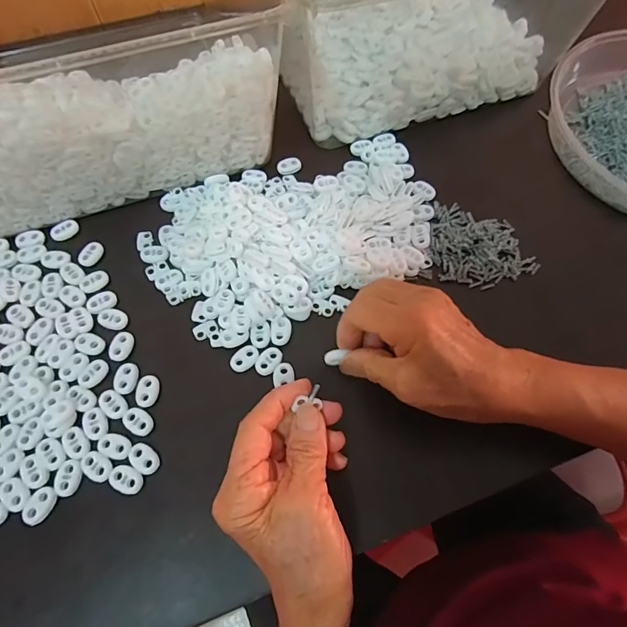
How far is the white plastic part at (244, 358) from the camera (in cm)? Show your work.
Edge pixels: (232, 369), (256, 348)
Real span ≈ 2.4 cm
Apparent span = √((256 - 232)² + (369 - 348)²) = 32 px
Focal length ≈ 420 px
Distance = focal length · real span / apparent span = 420 · 2.4 / 32 = 31.5 cm
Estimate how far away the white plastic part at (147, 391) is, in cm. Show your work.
Edge pixels: (147, 375), (147, 408)
Real span ≈ 2.3 cm
Apparent span = 408 - 375 = 33 px
Distance = focal length · real span / apparent span = 420 · 2.3 / 33 = 29.3 cm
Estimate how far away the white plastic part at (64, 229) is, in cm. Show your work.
Edge pixels: (50, 236), (78, 224)
Real span ≈ 2.6 cm
Apparent span = √((78 - 50)² + (236 - 224)²) = 30 px
Distance = focal length · real span / apparent span = 420 · 2.6 / 30 = 36.4 cm
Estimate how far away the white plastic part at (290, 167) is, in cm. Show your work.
Edge pixels: (276, 166), (301, 166)
Real span ≈ 2.3 cm
Apparent span = 301 - 276 = 25 px
Distance = focal length · real span / apparent span = 420 · 2.3 / 25 = 38.6 cm
